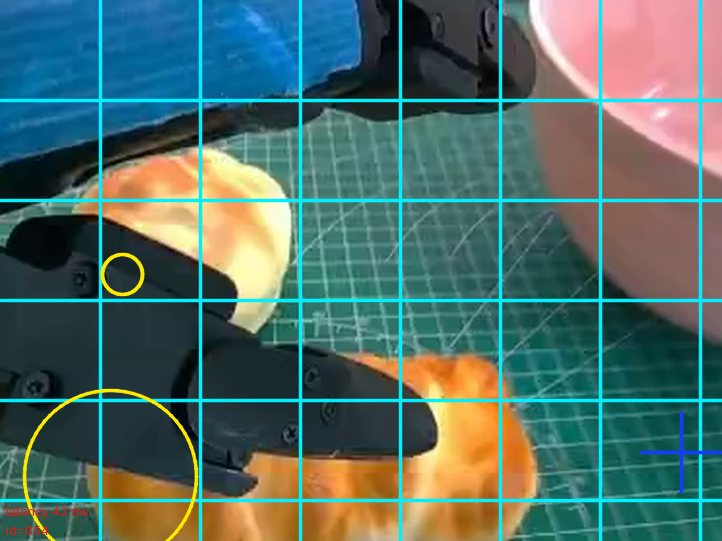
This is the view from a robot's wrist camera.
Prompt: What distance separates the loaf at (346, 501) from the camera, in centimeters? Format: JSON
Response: {"value_cm": 17.0}

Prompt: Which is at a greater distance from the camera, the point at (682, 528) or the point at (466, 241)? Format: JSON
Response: {"value": "point at (466, 241)"}

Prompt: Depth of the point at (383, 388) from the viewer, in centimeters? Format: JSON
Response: {"value_cm": 12.1}

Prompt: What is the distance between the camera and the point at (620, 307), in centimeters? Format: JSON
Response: {"value_cm": 28.4}

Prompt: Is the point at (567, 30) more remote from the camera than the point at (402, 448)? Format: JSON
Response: {"value": true}

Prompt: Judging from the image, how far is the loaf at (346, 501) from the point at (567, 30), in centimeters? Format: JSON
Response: {"value_cm": 18.5}

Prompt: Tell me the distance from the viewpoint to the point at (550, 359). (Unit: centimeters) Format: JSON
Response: {"value_cm": 26.2}

